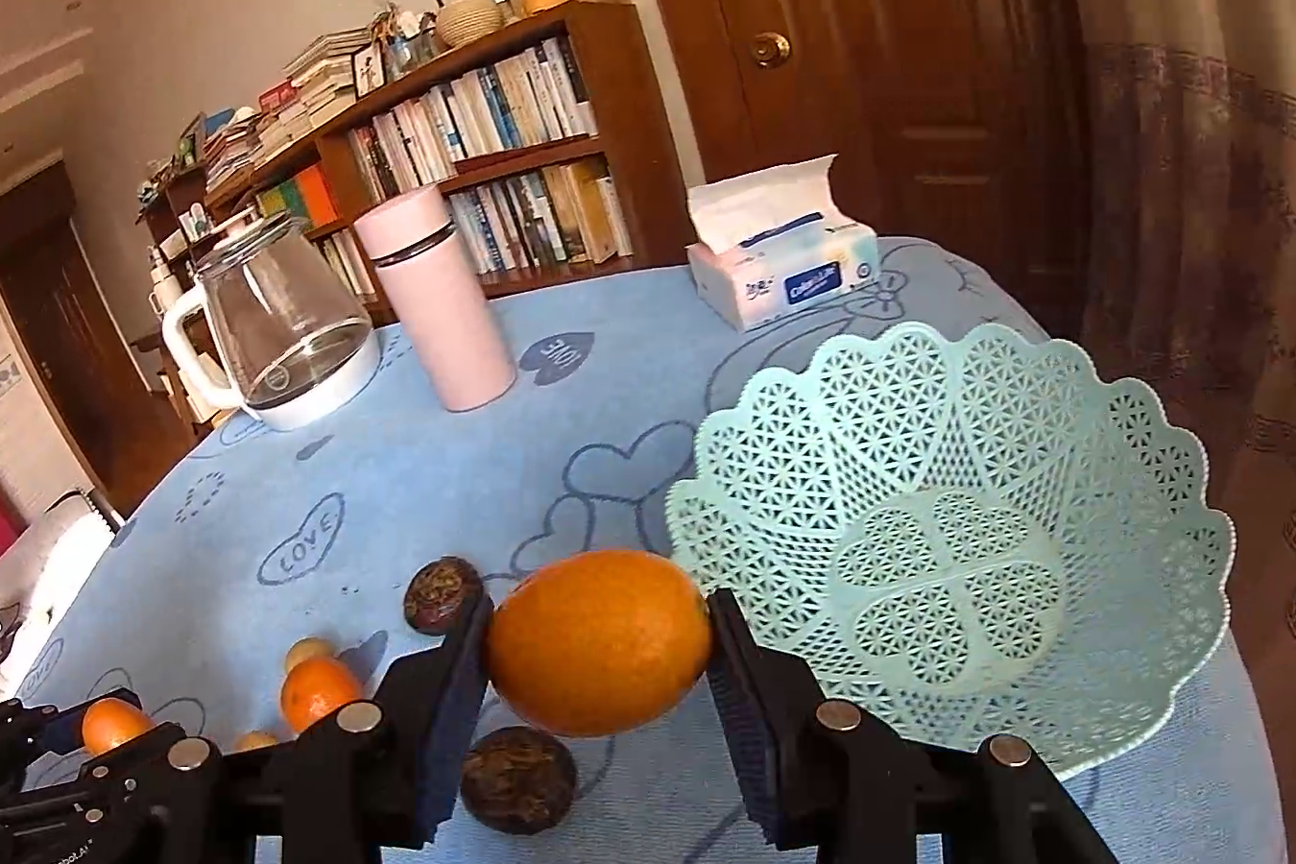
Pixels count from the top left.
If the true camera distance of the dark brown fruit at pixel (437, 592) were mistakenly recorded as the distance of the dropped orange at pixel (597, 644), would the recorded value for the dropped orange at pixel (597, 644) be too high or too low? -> Too high
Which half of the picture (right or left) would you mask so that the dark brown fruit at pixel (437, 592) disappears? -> Left
